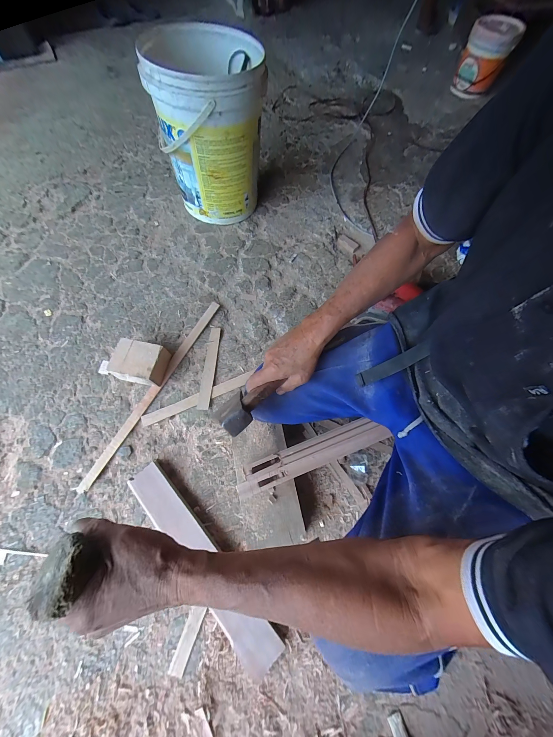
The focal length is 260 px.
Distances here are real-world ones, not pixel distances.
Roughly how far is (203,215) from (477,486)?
3.209ft

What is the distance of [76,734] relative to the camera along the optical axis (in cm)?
43.1

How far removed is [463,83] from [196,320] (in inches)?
66.31

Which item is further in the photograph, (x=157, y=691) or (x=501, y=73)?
(x=501, y=73)

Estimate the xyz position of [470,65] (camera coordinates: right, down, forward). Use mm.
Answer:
(862, -1351, 1139)

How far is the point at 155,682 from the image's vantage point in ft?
1.498

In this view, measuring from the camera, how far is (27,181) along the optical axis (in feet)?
2.942

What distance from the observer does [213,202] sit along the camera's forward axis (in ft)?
2.629

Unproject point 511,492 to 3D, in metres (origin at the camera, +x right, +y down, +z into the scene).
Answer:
(0.297, 0.157, 0.325)

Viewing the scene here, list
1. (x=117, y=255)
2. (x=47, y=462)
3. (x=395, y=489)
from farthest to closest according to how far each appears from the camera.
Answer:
(x=117, y=255)
(x=47, y=462)
(x=395, y=489)

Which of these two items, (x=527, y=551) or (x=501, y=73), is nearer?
(x=527, y=551)

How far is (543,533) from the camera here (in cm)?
17.9

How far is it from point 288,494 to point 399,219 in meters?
0.969

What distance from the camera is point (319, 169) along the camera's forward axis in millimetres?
1002

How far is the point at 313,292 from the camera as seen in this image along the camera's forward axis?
31.06 inches

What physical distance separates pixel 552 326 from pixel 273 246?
0.798 metres

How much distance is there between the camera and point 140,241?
0.838 meters

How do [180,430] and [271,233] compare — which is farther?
[271,233]

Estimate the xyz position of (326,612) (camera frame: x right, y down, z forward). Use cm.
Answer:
(4.3, 21.1, 22.3)

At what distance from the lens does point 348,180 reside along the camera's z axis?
97.6cm

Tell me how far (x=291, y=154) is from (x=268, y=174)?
0.542ft

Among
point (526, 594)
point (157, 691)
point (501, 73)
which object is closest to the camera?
point (526, 594)

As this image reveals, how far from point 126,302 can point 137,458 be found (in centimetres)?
44.5
